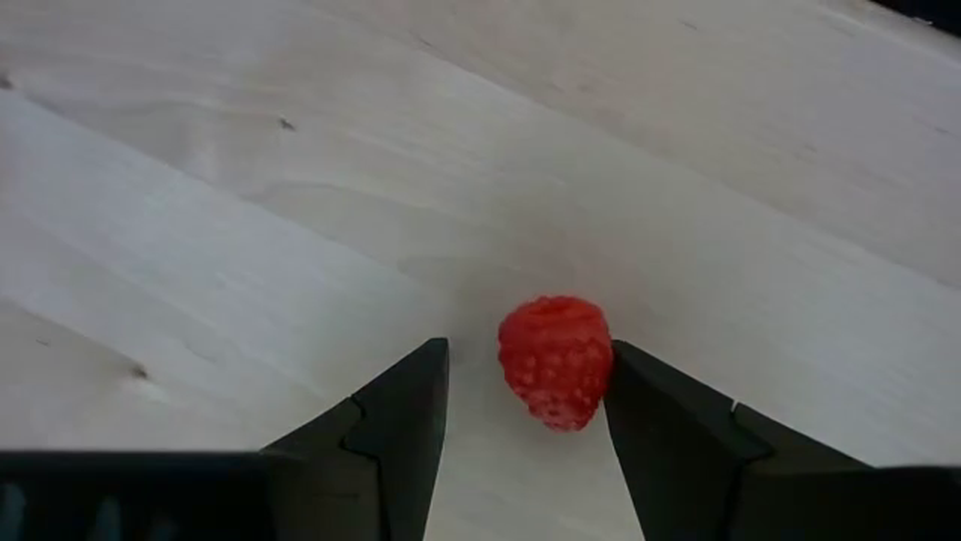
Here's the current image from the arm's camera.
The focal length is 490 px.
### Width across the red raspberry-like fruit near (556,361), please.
0.9in.

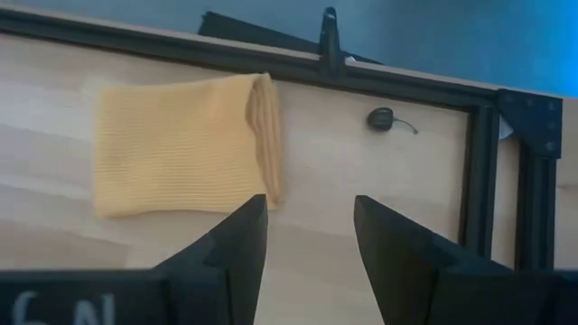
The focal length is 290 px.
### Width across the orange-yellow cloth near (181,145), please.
4.7in.

